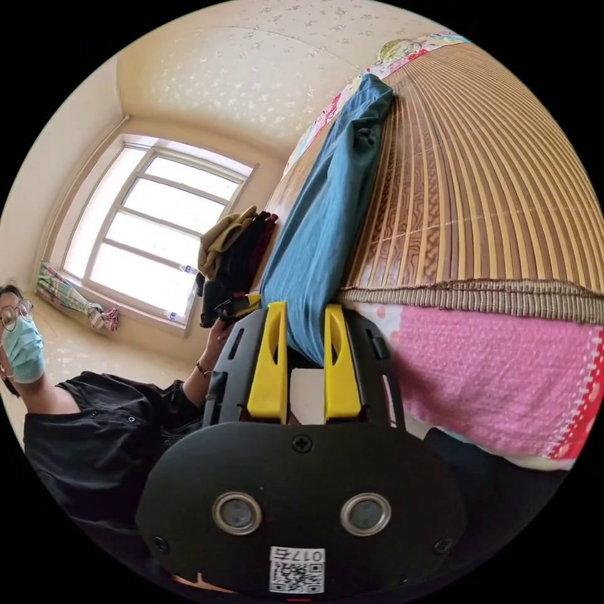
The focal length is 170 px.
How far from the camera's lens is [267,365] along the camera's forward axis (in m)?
0.075

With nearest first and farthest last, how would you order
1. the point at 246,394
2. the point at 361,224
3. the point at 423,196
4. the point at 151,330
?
the point at 246,394
the point at 423,196
the point at 361,224
the point at 151,330

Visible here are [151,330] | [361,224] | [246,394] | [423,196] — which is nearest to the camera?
[246,394]

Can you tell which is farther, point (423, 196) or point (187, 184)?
point (187, 184)

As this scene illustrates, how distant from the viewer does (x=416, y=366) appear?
84 millimetres

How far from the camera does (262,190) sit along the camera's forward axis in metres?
1.542

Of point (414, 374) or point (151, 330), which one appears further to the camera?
point (151, 330)

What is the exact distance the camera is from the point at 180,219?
140.7 cm

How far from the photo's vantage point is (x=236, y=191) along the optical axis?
1.618 m

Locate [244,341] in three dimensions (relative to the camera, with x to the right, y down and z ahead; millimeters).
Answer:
(-30, 17, 86)

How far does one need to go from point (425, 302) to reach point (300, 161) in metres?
0.958

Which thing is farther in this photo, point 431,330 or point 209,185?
point 209,185

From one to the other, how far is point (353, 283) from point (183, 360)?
5.914 feet

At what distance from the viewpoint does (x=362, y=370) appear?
2.85 inches

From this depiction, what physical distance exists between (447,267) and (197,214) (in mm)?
2060

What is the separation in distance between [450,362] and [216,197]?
2.141 metres

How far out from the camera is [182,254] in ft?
4.806

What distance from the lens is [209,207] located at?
153.4 centimetres

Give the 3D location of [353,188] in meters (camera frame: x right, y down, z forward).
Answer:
(0.049, -0.113, 0.141)

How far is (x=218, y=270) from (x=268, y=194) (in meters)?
1.494

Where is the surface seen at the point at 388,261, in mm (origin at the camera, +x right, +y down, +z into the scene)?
(60, -32, 112)

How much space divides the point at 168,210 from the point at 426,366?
7.141ft

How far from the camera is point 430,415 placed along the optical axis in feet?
0.246
